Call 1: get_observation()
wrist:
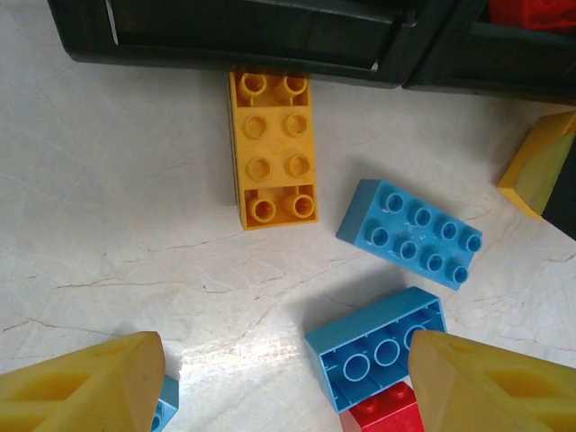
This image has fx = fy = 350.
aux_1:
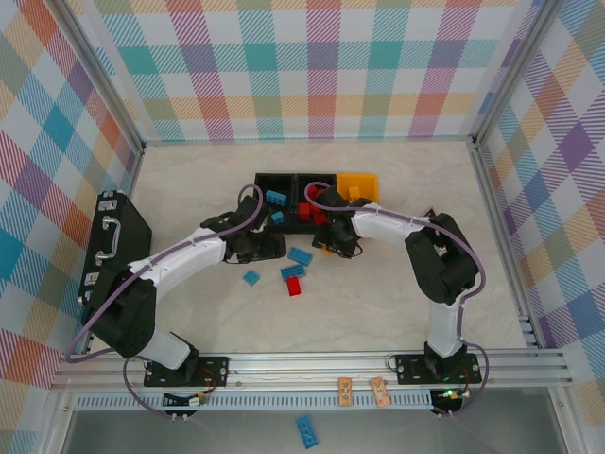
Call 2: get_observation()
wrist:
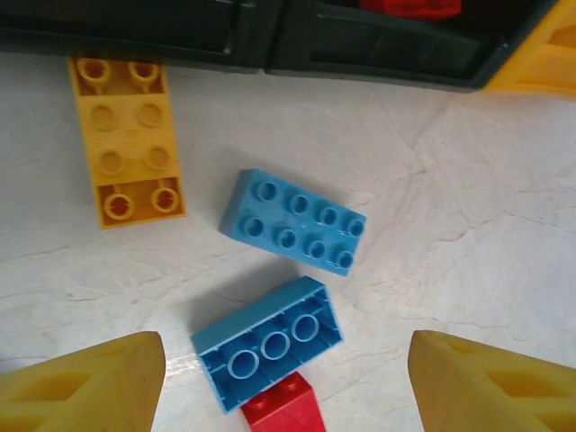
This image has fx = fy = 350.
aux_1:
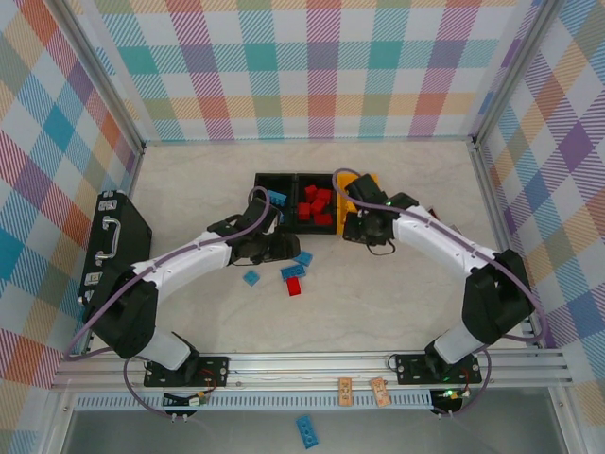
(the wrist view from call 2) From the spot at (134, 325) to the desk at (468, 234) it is 0.207 metres.
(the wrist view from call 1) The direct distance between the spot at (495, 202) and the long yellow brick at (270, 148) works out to 0.138 metres.
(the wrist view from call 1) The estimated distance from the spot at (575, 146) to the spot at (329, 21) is 0.107 metres.
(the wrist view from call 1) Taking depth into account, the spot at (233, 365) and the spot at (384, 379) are 0.071 metres apart.
